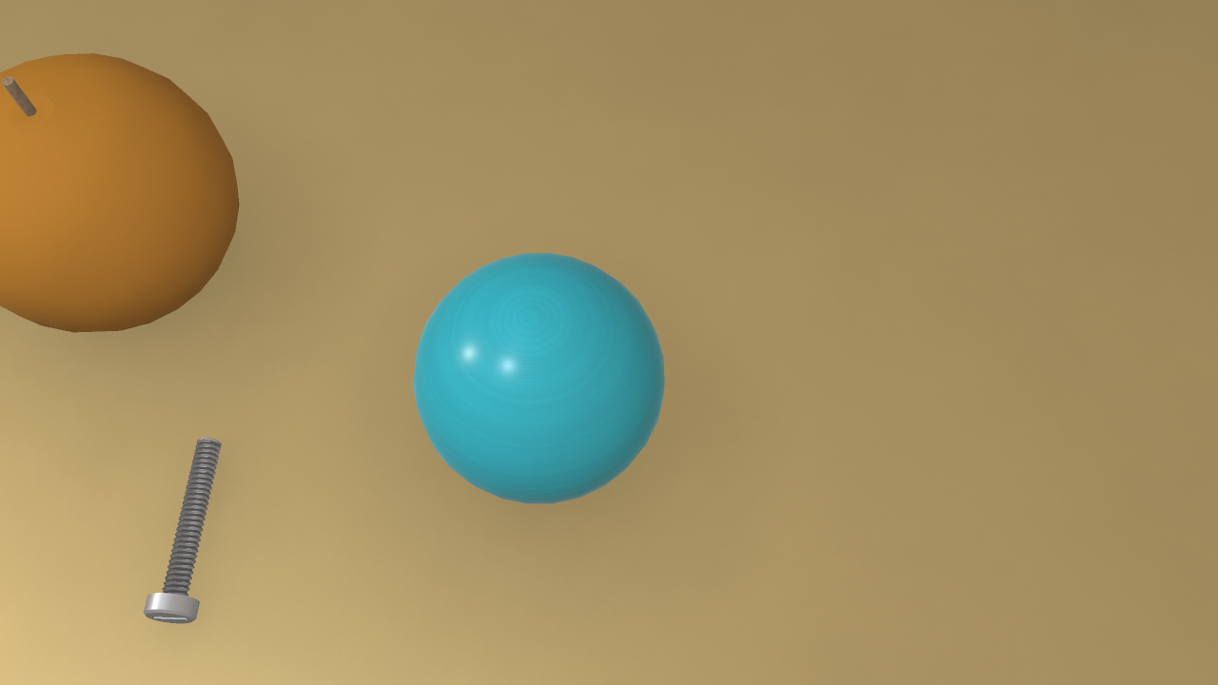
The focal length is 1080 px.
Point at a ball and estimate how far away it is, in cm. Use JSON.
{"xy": [539, 378], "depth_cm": 21.9}
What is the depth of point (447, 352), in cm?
22.6
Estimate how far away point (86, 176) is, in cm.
23.8
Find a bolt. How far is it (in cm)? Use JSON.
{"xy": [186, 540], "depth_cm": 25.2}
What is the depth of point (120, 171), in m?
0.241
